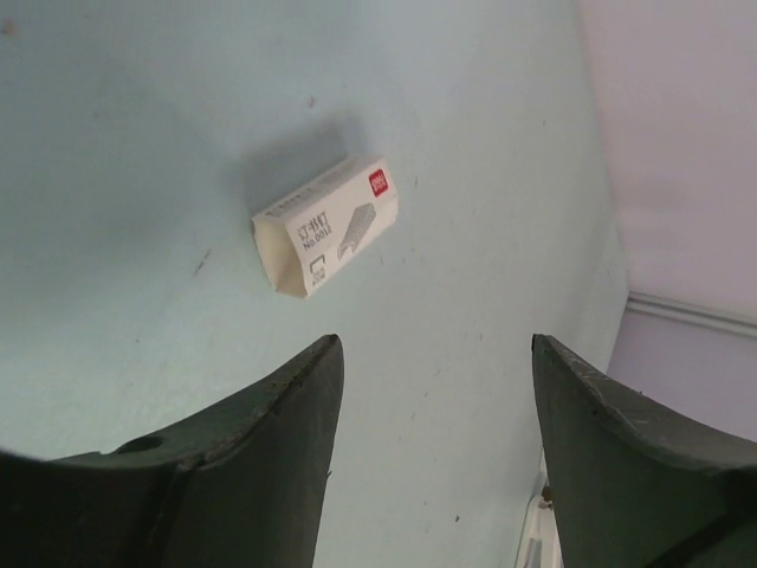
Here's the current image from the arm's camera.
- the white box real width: 30 mm
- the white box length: 56 mm
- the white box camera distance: 167 mm
